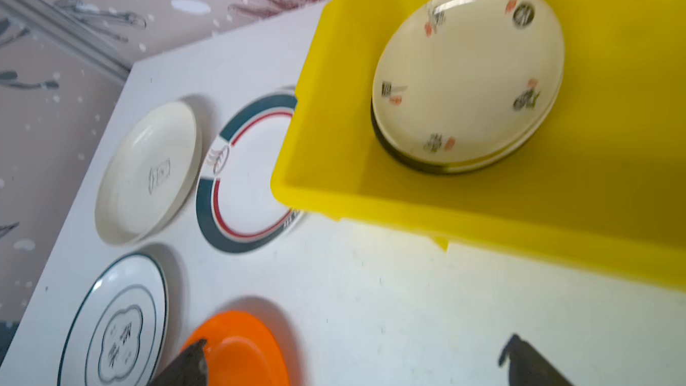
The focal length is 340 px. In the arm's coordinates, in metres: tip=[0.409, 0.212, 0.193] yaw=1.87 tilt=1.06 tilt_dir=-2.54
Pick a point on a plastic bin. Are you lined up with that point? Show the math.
Plastic bin: at (678, 179)
Spot straight below the gripper: (479, 363)
Gap right in the image ≈ 0.138 m
Gap up in the image ≈ 0.090 m
Image right, in the arm's axes = (cos(yaw), sin(yaw)) = (cos(1.87), sin(1.87)) = (-0.295, 0.956)
Image up, in the arm's axes = (-sin(yaw), cos(yaw)) = (-0.956, -0.295)
Move = gap right * image right + gap up * image up = 0.138 * (-0.295, 0.956) + 0.090 * (-0.956, -0.295) = (-0.127, 0.105) m
New position = tip + move = (0.409, 0.212) + (-0.127, 0.105) = (0.282, 0.317) m
Distance to move = sqrt((-0.127)^2 + 0.105^2) = 0.165 m
Lined up (within 0.02 m)? 0.165 >= 0.02, so no
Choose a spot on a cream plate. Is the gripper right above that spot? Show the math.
Cream plate: at (471, 65)
Spot straight below the gripper: (479, 363)
Gap right in the image ≈ 0.036 m, after correcting for the viewing angle (in raw pixels, the point is left of the landing spot)
Gap up in the image ≈ 0.206 m
Image right, in the arm's axes = (cos(yaw), sin(yaw)) = (cos(1.87), sin(1.87)) = (-0.295, 0.956)
Image up, in the arm's axes = (-sin(yaw), cos(yaw)) = (-0.956, -0.295)
Move = gap right * image right + gap up * image up = 0.036 * (-0.295, 0.956) + 0.206 * (-0.956, -0.295) = (-0.208, -0.026) m
New position = tip + move = (0.409, 0.212) + (-0.208, -0.026) = (0.201, 0.186) m
Distance to move = sqrt((-0.208)^2 + (-0.026)^2) = 0.210 m
Lined up (within 0.02 m)? 0.210 >= 0.02, so no
